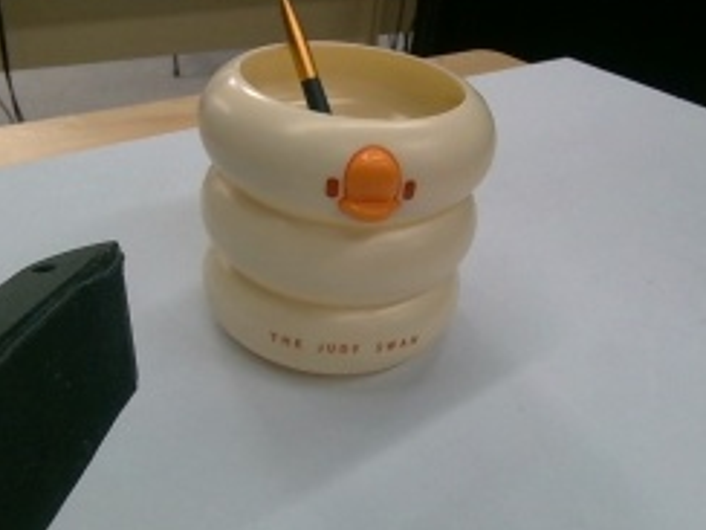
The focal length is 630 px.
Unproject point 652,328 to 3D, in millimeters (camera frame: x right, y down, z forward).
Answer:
(137, 29, 283)

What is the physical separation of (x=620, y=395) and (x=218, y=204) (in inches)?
6.75

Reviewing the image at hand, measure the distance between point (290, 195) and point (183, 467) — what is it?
0.09 m

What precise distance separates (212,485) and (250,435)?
0.86 inches

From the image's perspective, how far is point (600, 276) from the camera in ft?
1.03

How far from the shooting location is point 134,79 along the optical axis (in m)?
2.33

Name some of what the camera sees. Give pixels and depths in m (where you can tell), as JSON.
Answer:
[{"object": "holder", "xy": [342, 218], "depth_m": 0.191}, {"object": "orange bill-shaped knob", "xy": [371, 178], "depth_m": 0.180}, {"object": "thin dark brush", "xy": [296, 41]}]

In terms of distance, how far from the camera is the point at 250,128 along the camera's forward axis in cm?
19.0

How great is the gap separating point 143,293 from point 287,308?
84 millimetres

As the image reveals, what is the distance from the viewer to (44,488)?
2.89 inches

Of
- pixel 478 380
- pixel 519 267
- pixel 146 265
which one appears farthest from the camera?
pixel 519 267

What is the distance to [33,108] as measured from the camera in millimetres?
2055

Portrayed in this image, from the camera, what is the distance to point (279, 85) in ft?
0.79

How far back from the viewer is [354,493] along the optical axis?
7.86 inches

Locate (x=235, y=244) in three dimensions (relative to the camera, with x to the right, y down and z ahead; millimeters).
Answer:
(-39, -7, 214)

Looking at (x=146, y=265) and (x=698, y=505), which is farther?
(x=146, y=265)

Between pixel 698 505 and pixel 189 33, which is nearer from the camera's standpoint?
pixel 698 505

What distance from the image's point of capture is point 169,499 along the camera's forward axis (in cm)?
19.2
